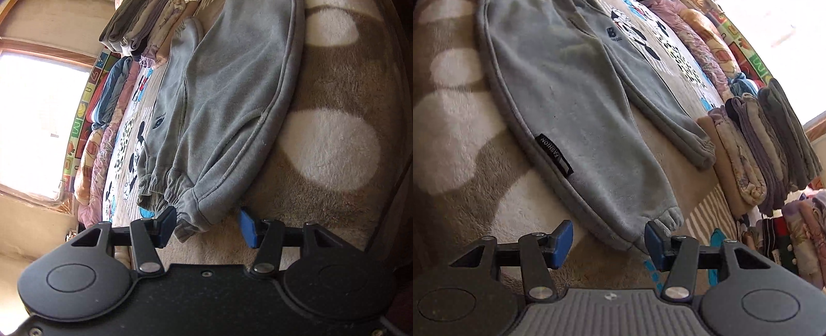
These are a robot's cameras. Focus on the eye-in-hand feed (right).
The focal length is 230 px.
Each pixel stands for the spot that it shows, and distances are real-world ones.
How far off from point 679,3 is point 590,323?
194.7 centimetres

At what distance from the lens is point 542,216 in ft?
0.55

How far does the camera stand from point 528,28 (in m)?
0.23

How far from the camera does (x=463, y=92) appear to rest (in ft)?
0.53

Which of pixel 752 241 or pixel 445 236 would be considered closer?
pixel 445 236

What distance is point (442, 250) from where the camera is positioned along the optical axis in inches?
4.09

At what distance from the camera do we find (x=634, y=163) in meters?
0.26

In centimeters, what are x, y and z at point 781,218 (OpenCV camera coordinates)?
(35.3, 10.8, 40.5)

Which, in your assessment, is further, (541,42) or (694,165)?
(694,165)

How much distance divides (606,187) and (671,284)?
0.493ft

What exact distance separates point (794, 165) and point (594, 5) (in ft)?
1.80

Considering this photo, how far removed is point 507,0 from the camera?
0.737ft

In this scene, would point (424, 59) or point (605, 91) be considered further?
point (605, 91)

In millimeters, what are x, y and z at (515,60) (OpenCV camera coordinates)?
(-104, -110, 201)

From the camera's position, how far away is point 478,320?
39 millimetres

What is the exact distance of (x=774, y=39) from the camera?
1331 mm

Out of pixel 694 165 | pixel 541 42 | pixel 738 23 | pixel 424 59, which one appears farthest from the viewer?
pixel 738 23

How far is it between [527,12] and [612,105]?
0.18 meters

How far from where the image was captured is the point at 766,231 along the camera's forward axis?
0.42 m

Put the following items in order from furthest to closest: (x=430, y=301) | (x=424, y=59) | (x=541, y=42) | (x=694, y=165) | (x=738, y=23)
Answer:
(x=738, y=23)
(x=694, y=165)
(x=541, y=42)
(x=424, y=59)
(x=430, y=301)

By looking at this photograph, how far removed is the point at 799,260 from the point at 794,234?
0.06 metres

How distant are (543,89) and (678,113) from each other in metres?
0.31

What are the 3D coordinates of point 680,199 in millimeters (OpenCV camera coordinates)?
(86, 43, 318)
